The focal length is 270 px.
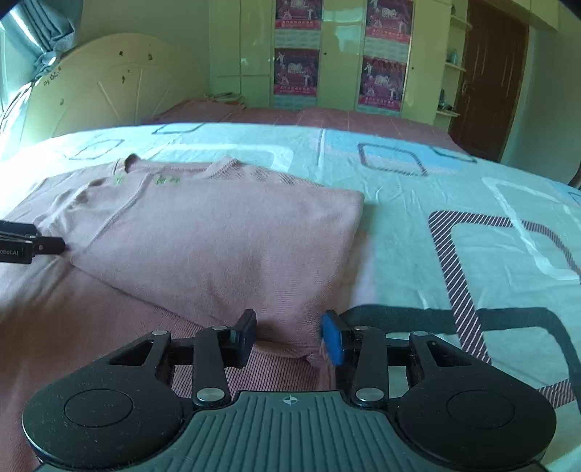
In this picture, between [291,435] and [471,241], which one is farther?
[471,241]

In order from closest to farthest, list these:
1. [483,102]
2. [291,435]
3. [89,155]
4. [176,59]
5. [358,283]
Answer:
[291,435] → [358,283] → [89,155] → [176,59] → [483,102]

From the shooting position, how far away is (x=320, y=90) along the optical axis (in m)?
2.087

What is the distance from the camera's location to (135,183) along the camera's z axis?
0.977 feet

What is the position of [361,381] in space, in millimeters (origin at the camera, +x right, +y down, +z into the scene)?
(18, 34, 63)

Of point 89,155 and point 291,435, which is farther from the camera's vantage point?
point 89,155

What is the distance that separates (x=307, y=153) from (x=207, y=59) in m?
2.388

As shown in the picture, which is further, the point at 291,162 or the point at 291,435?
the point at 291,162

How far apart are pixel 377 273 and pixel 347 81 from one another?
2.364 metres

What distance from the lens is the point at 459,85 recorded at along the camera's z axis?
2.091 meters

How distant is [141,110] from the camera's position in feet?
4.360

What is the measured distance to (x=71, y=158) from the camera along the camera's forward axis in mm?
409

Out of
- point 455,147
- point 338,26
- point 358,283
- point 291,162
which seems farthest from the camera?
point 338,26

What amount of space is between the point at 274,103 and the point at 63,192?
91.69 inches

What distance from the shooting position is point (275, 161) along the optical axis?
14.29 inches

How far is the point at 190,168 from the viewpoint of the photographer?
338 millimetres

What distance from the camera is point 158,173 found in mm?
331

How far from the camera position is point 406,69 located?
5.948ft

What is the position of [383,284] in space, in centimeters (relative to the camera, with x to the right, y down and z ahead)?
(7.3, 2.6, 20.4)

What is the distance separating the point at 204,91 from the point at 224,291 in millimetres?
2523

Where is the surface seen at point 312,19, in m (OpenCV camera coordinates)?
(0.178, -1.941, 1.658)

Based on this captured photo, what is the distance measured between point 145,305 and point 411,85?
101.12 inches

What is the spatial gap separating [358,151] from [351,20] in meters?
2.165
